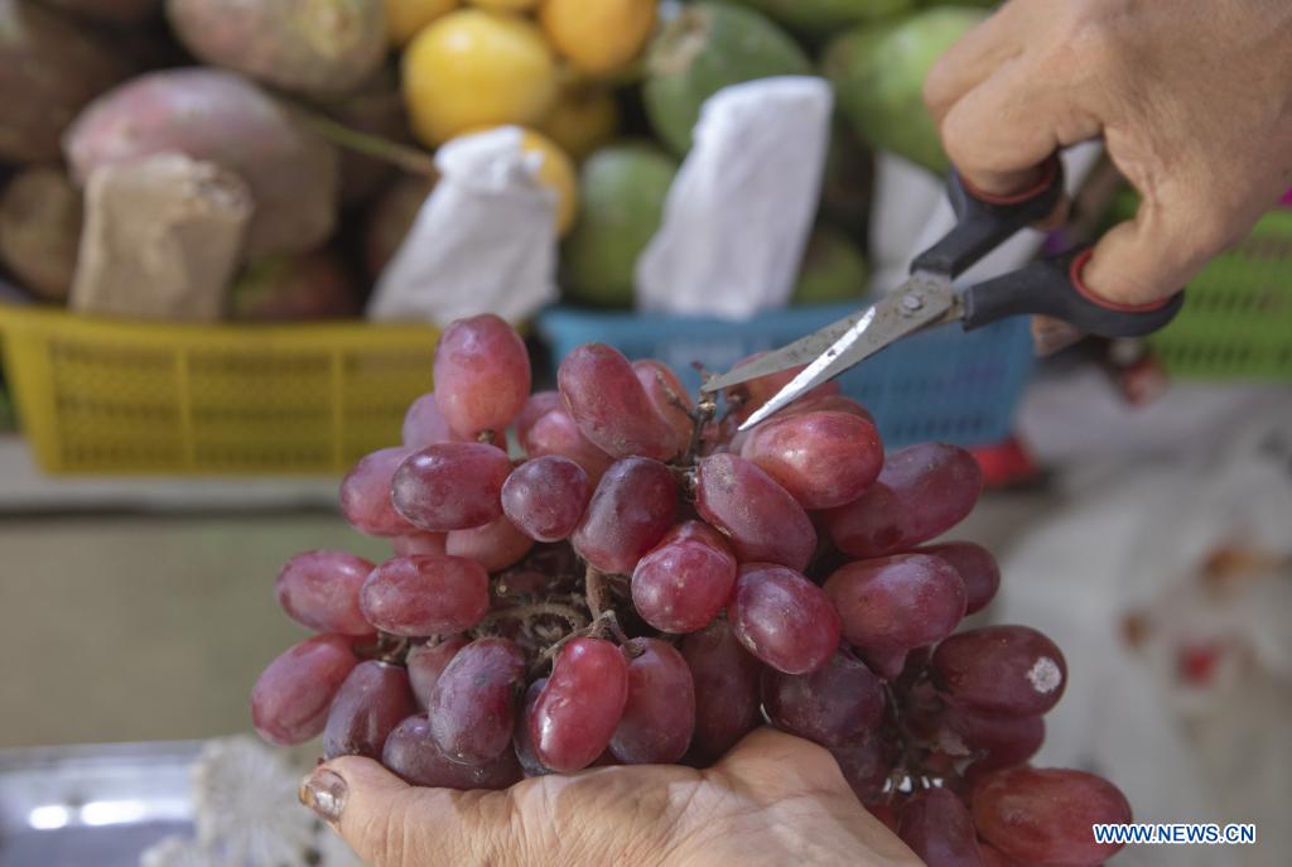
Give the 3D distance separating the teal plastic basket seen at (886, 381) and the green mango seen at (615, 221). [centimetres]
17.6
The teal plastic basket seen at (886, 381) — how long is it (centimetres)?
27.5
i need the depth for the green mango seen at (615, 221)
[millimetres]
869
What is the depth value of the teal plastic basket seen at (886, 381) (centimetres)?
87.9
